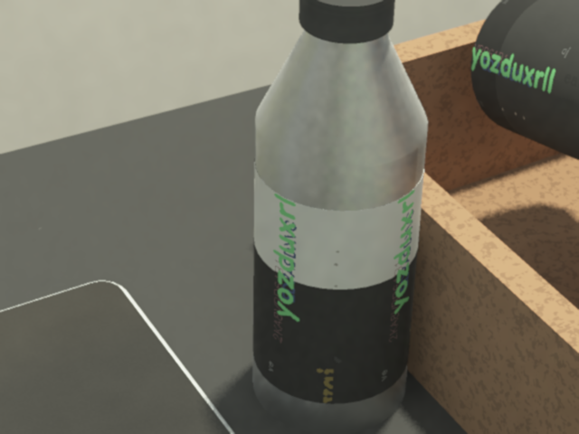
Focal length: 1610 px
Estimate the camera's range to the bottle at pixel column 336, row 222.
0.519 meters
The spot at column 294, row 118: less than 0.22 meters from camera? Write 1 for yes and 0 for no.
0
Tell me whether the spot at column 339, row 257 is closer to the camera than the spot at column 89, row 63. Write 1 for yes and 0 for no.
1
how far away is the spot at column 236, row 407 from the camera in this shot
0.585 meters
